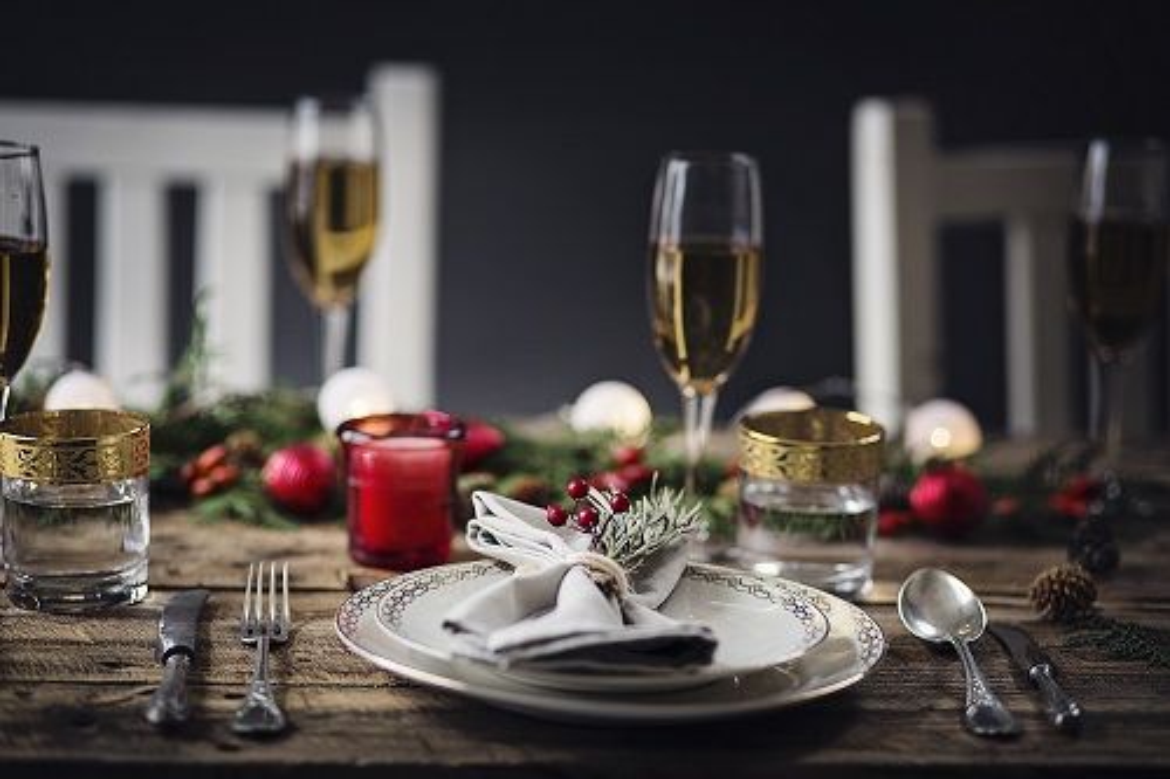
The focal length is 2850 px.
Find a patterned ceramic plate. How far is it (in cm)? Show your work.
Pixel: (628, 707)
Edge pixels: (342, 642), (866, 670)
Size in the image = sqrt((866 - 342)^2 + (670 - 642)^2) = 525 px
Real size: about 25.3 cm
Distance from the camera = focal length * real size / size in the image = 2850 * 25.3 / 525 = 137.3 cm
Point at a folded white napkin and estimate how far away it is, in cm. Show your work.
Pixel: (569, 602)
Edge pixels: (469, 543), (714, 649)
Size in the image = sqrt((714 - 469)^2 + (649 - 543)^2) = 267 px
Real size: about 12.9 cm
Distance from the camera = focal length * real size / size in the image = 2850 * 12.9 / 267 = 137.7 cm
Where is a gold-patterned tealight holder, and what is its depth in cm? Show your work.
Pixel: (810, 497)
Edge pixels: (803, 410), (820, 588)
Size in the image = sqrt((820 - 803)^2 + (588 - 410)^2) = 179 px
Real size: about 10.1 cm
Distance from the camera = focal length * real size / size in the image = 2850 * 10.1 / 179 = 160.8 cm
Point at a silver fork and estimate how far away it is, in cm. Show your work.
Pixel: (263, 635)
Edge pixels: (258, 733), (270, 562)
Size in the image = sqrt((270 - 258)^2 + (733 - 562)^2) = 171 px
Real size: about 8.2 cm
Distance from the camera = focal length * real size / size in the image = 2850 * 8.2 / 171 = 136.7 cm
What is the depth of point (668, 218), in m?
1.682
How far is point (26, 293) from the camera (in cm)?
157.0
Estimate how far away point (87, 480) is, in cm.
149.9
